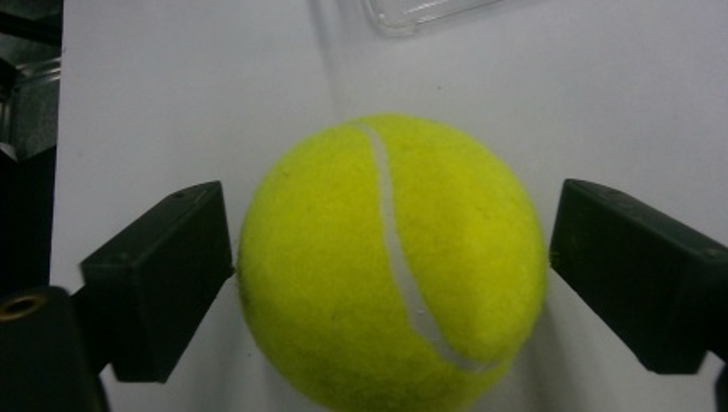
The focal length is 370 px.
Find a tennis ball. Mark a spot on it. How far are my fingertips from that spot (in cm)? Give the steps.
Where the fingertips would meet: pixel (392, 227), depth ≈ 11.2 cm
Tennis ball: pixel (392, 256), depth ≈ 6.4 cm
Ahead = object depth − fingertip depth = 6.4 − 11.2 = -4.8 cm
Right of the fingertips ≈ -0.4 cm
Down from the fingertips ≈ 0.2 cm
Distance = √(ahead² + right² + down²) = √((-4.8)² + (-0.4)² + 0.2²) = 4.8 cm
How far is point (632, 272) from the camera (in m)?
0.07
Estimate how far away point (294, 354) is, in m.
0.07
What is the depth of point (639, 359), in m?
0.07
